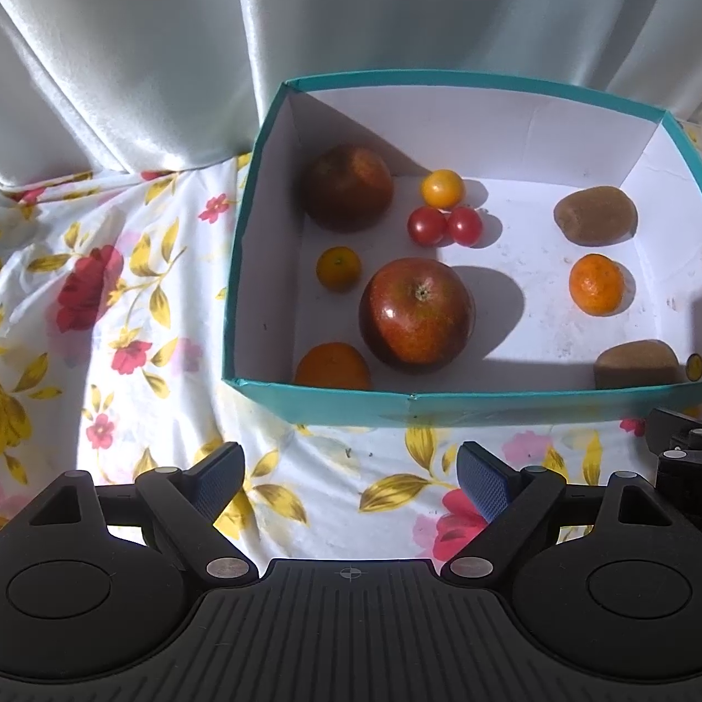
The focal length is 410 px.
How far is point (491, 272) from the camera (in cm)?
28.7
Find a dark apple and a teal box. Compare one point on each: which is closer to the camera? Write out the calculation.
Dark apple: at (417, 306), depth ~ 22.7 cm
Teal box: at (524, 141), depth ~ 26.8 cm
Compare the depths: 22.7 < 26.8
Closer to the camera: dark apple
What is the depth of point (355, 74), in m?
0.23
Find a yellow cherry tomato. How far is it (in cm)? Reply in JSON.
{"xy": [444, 186], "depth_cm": 28.6}
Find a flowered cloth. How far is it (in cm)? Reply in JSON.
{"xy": [63, 309], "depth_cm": 30.7}
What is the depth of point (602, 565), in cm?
5.5
